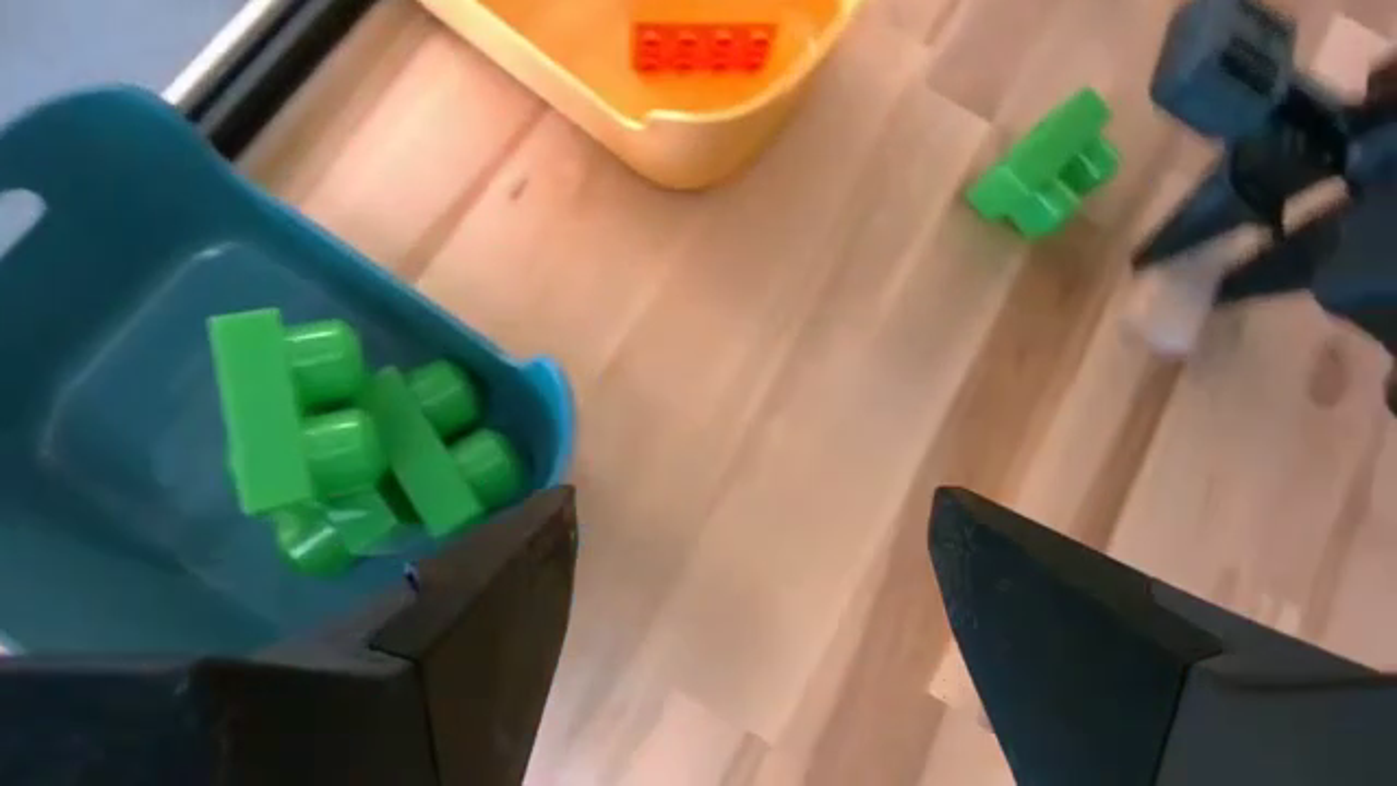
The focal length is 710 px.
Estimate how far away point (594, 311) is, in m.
0.301
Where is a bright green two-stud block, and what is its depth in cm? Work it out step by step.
Location: (1059, 164)
Edges: (1002, 219), (1110, 117)
Size in the image = √((1110 - 1002)² + (219 - 117)²) = 149 px
Actual size ≈ 6.5 cm
Distance = focal length × actual size / size in the image = 710 × 6.5 / 149 = 31.0 cm
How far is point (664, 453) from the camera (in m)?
0.291
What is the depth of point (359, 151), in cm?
30.6
